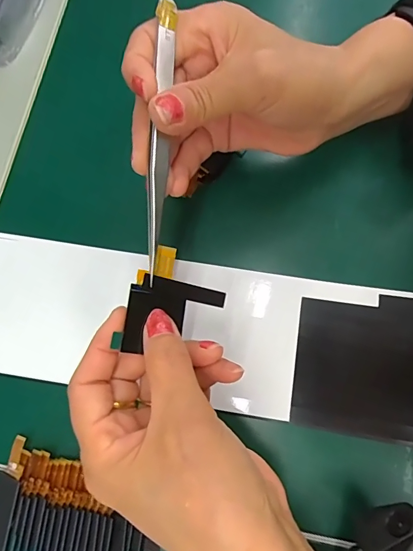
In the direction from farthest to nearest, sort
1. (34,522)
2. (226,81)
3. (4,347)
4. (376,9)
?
(376,9) → (4,347) → (34,522) → (226,81)

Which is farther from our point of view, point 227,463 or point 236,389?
point 236,389

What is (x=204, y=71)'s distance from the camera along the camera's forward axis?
19.7cm

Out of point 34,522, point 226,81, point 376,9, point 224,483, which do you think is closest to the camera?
point 224,483

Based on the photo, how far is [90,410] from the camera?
6.80 inches

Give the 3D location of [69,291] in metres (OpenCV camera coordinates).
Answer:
(-0.086, 0.010, 0.255)

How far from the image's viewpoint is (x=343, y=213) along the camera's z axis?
254mm

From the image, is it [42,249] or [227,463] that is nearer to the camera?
[227,463]

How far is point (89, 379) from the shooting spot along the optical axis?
0.589 feet

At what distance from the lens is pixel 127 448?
0.538 ft

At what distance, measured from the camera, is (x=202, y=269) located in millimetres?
253

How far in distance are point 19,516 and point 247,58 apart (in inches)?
9.89

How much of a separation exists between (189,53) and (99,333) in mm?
138

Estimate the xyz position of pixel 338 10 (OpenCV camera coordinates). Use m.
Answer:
(0.313, -0.628, 0.941)

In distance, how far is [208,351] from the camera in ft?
0.612

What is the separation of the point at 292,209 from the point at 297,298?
0.060m

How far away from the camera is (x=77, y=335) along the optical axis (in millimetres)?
250

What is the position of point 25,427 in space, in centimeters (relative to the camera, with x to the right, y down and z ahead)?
(-10.4, 8.7, 23.4)

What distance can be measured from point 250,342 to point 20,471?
144 millimetres

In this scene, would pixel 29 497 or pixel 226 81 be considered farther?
pixel 29 497

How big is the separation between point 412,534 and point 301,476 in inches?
3.30

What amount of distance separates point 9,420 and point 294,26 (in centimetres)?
110.0

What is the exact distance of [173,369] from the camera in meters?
0.168
